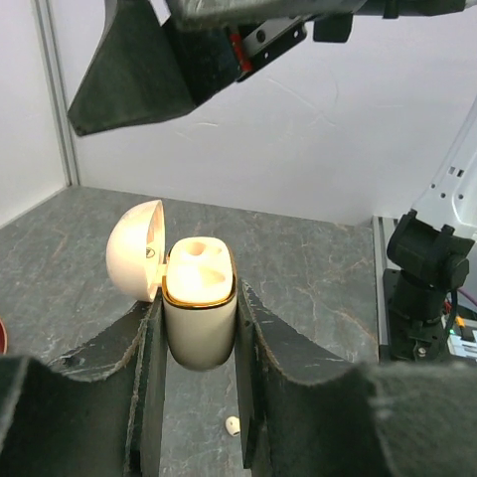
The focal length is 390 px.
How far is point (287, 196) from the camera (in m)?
0.836
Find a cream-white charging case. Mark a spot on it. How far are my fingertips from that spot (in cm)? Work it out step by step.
Where the fingertips would meet: at (203, 288), depth ≈ 14.9 cm
Cream-white charging case: at (196, 278), depth ≈ 12.3 cm
Forward = object depth − fingertip depth = 12.3 − 14.9 = -2.6 cm
Right of the fingertips ≈ -0.2 cm
Down from the fingertips ≈ -0.6 cm
Distance = √(forward² + right² + down²) = √((-2.6)² + (-0.2)² + (-0.6)²) = 2.7 cm
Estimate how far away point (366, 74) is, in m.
0.689
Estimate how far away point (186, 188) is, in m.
0.903
